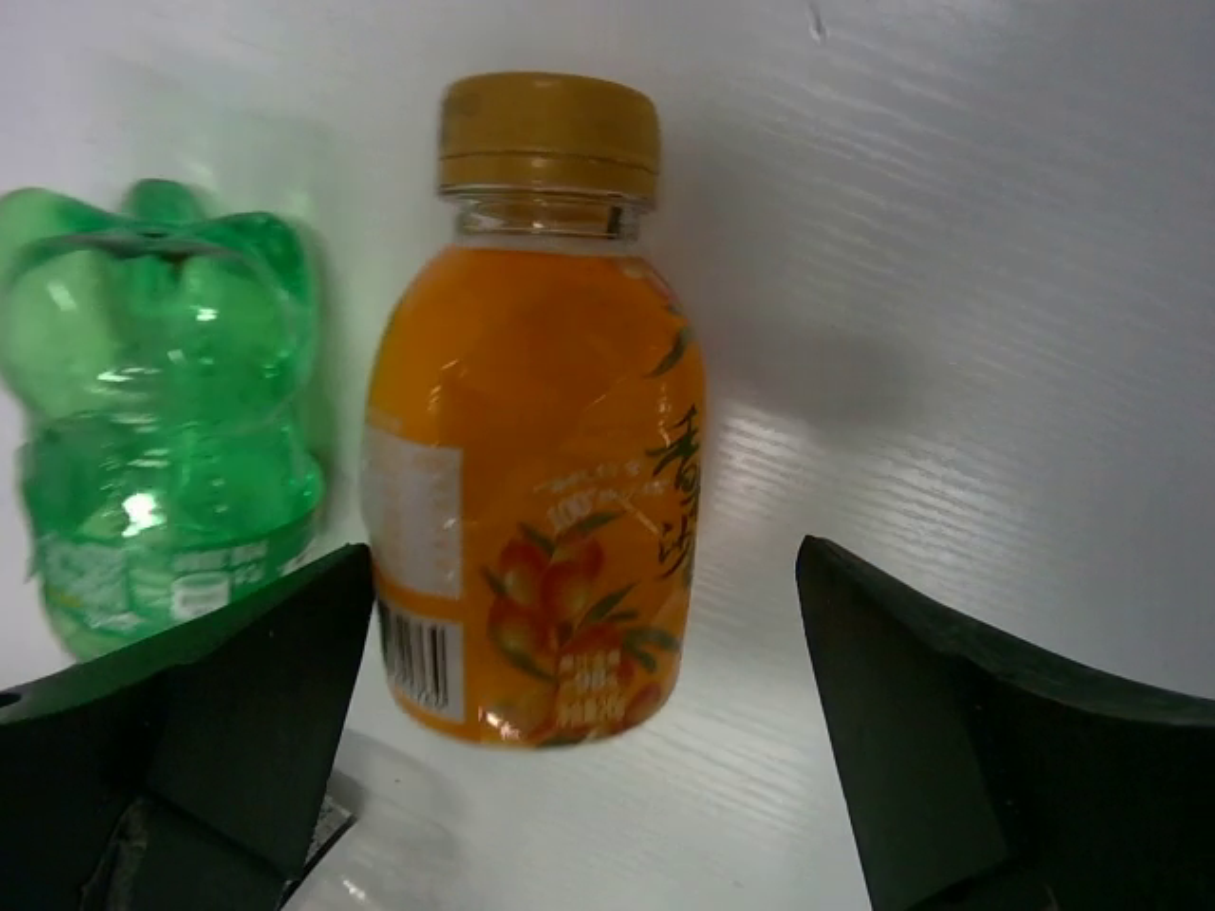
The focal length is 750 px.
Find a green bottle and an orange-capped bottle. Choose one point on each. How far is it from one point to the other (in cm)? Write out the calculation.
Green bottle: at (162, 399), depth ≈ 14.6 cm
Orange-capped bottle: at (542, 418), depth ≈ 12.2 cm
Offset across the image ≈ 7.7 cm
Depth offset = 14.6 - 12.2 = 2.4 cm
Straight-line distance = sqrt(offset across the image^2 + depth offset^2) = sqrt(7.7^2 + 2.4^2) = 8.1 cm
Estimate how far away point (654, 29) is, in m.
0.14
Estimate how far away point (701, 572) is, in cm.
19.5
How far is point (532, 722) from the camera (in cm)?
13.2
